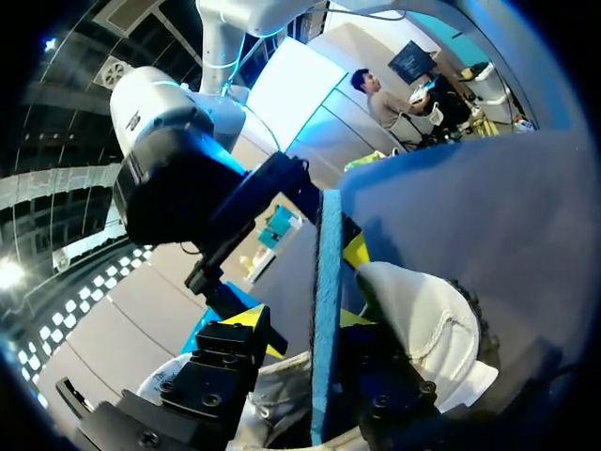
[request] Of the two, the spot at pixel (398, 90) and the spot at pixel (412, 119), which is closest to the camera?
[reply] The spot at pixel (412, 119).
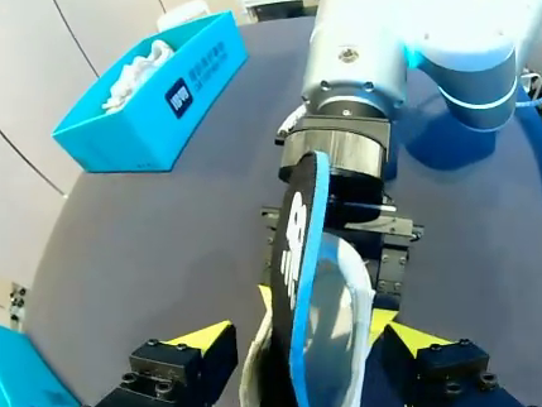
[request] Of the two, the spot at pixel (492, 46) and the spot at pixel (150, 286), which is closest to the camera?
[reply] The spot at pixel (492, 46).
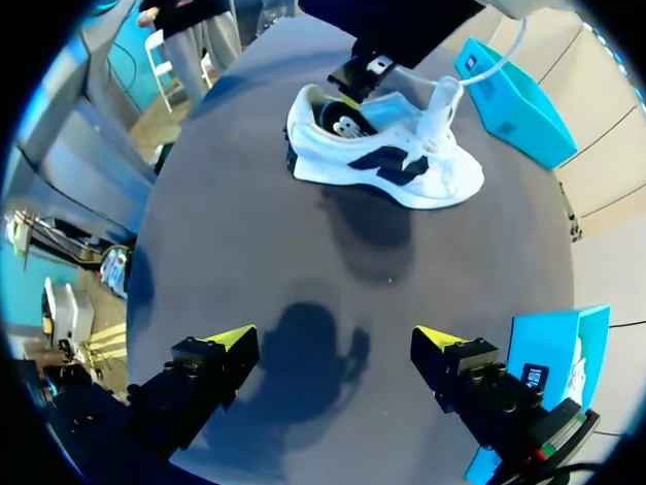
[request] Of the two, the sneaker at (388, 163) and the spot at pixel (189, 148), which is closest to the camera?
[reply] The sneaker at (388, 163).
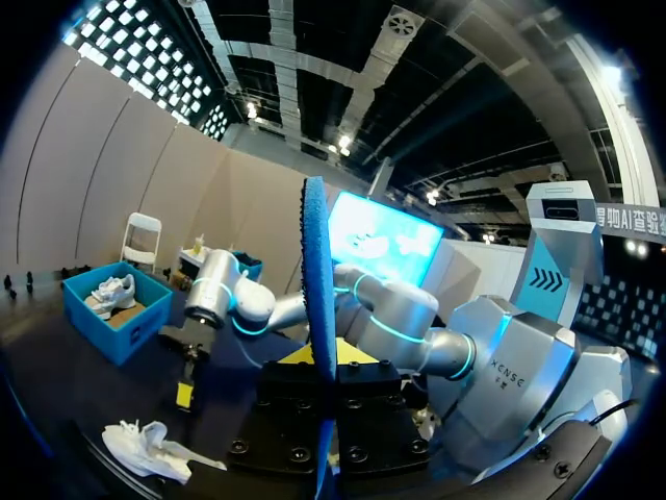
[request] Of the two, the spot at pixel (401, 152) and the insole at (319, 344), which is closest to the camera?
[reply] The insole at (319, 344).
